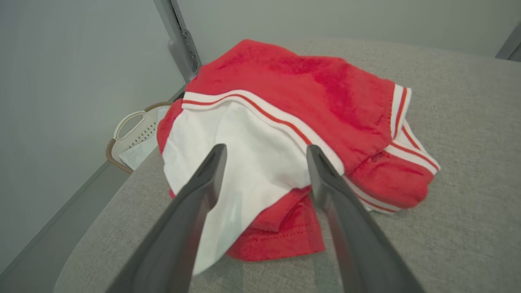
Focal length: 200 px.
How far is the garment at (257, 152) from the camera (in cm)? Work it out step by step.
Actual span ≈ 20.1 cm
Edges: (166, 178), (406, 110)
Span in pixels = √((406 − 166)² + (178 − 110)²) = 249 px
Distance = focal length × actual span ÷ span in pixels = 200 × 20.1 ÷ 249 = 16.1 cm
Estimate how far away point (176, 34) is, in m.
0.69
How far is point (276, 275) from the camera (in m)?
0.13
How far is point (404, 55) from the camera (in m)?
0.27
